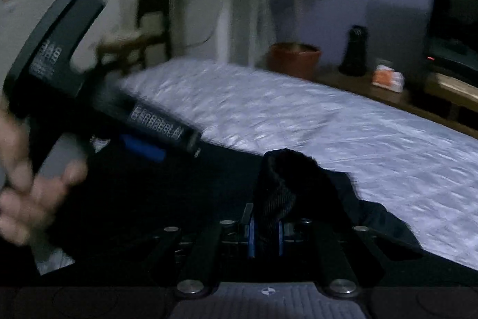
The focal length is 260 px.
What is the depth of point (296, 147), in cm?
37.8
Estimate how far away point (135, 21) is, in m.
1.482
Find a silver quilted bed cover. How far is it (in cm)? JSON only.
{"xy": [463, 194], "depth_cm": 29.6}
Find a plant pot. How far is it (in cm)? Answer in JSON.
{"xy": [294, 59], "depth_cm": 105.3}
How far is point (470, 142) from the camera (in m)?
0.416
